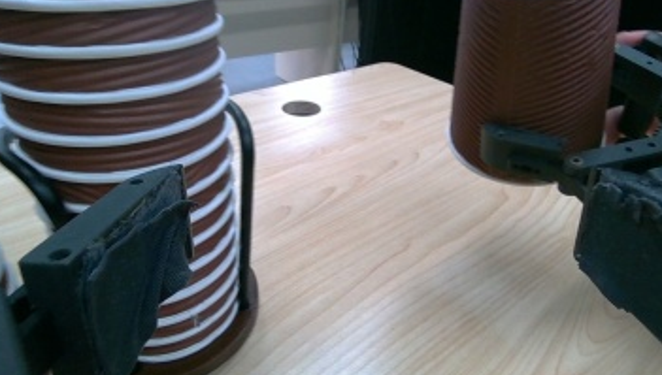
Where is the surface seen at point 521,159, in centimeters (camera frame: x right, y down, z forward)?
(9.4, -1.4, 19.8)

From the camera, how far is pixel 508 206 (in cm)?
36.7

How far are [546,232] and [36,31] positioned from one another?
0.356m

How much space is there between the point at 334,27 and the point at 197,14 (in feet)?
6.289

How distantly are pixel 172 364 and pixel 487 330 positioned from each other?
18.4cm

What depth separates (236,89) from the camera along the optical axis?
6.357 ft

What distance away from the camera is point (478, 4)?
0.630 ft

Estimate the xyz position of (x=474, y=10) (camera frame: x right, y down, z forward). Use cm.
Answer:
(7.0, -8.7, 19.6)

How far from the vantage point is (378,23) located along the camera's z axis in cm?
155.6

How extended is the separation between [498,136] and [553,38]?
5.0 cm

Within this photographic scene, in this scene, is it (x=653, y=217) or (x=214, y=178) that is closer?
(x=653, y=217)

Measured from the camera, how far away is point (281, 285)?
28.0 cm

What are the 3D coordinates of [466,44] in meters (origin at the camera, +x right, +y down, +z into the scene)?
(0.070, -0.074, 0.207)

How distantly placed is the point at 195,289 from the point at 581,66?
21.1cm

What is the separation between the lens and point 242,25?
1673 millimetres

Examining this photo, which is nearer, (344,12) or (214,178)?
(214,178)

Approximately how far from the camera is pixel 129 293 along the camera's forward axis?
2.78 inches

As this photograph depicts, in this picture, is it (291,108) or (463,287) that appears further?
(291,108)

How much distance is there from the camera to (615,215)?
8.0 centimetres

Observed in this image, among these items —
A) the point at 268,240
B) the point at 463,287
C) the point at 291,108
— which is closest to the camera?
the point at 463,287

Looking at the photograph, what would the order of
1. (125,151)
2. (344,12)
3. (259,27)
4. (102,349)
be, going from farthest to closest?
(344,12) → (259,27) → (125,151) → (102,349)

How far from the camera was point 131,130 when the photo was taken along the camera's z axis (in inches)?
5.82

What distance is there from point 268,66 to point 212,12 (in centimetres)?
218.8
